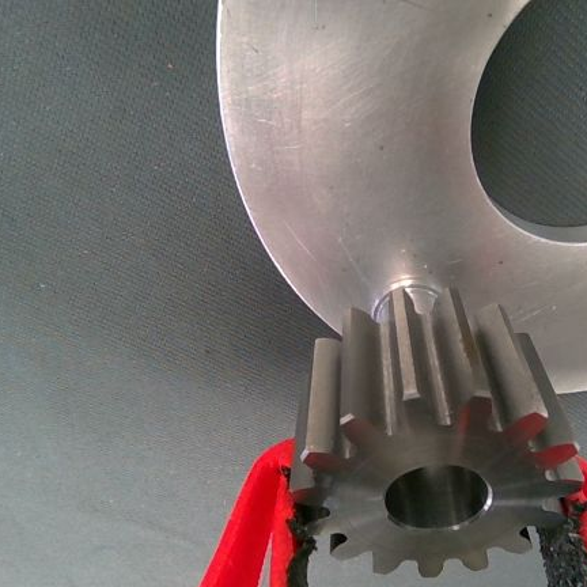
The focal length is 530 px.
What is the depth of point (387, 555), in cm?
8.4
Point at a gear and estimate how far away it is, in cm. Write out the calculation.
Location: (435, 447)
Opposite edges: (292, 489), (549, 384)
Apparent size = sqrt((549 - 292)^2 + (489 - 384)^2) = 278 px
Real size: about 4.0 cm
Distance from the camera = focal length * real size / apparent size = 530 * 4.0 / 278 = 7.6 cm
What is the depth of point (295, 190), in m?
0.098
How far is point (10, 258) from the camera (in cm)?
11.0
